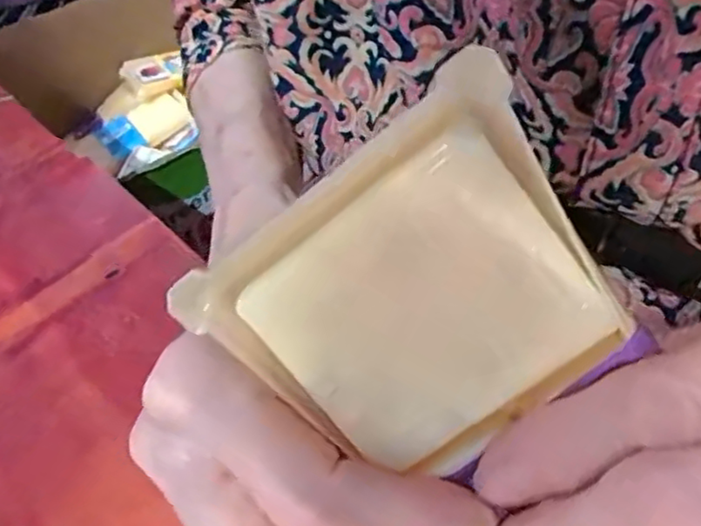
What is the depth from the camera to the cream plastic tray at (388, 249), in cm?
13.2
